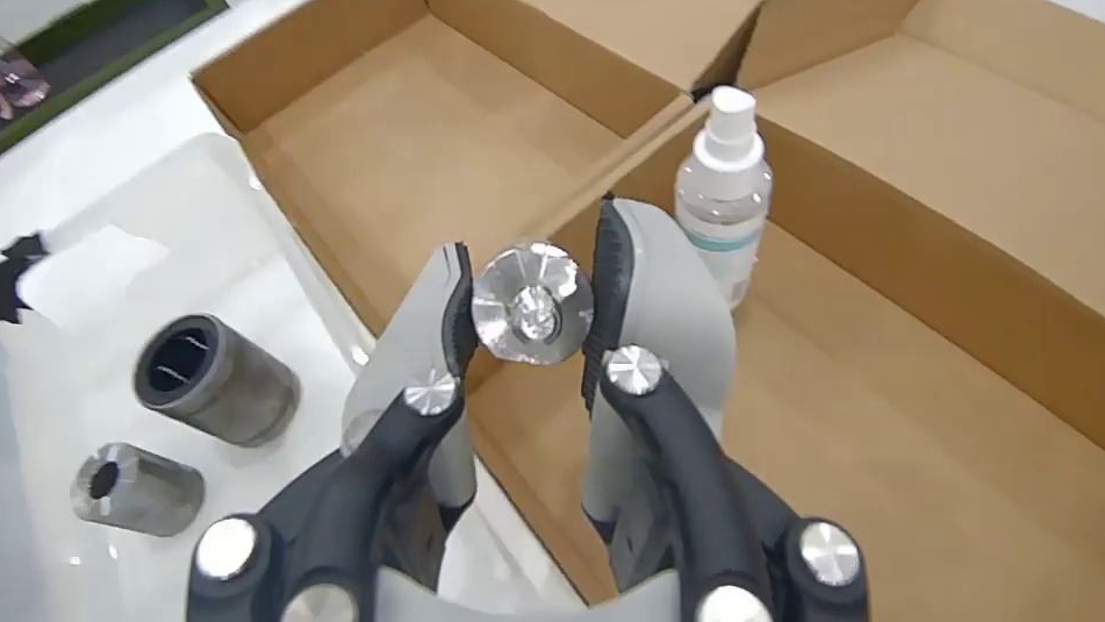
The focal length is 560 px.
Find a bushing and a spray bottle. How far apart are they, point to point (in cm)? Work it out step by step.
Bushing: pixel (137, 487), depth ≈ 26.5 cm
Spray bottle: pixel (723, 204), depth ≈ 22.4 cm
Gap across the image ≈ 30.4 cm
Depth gap = 26.5 − 22.4 = 4.1 cm
Straight-line distance = √(gap across the image² + depth gap²) = √(30.4² + 4.1²) = 30.7 cm
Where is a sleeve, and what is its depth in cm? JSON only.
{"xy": [217, 378], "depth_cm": 26.7}
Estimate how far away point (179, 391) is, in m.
0.263
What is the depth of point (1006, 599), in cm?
21.2
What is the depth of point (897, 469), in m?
0.247
